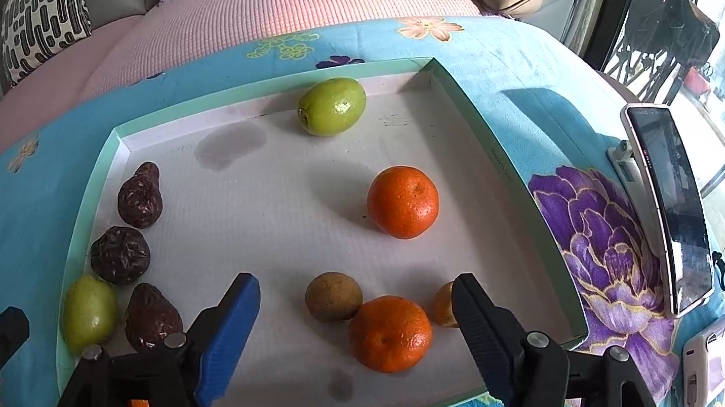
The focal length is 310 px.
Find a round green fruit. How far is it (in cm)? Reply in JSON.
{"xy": [333, 105], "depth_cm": 19.9}
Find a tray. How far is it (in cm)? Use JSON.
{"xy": [260, 196], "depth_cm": 19.7}
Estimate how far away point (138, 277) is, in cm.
16.3
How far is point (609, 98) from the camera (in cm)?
25.0
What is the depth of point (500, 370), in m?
0.067
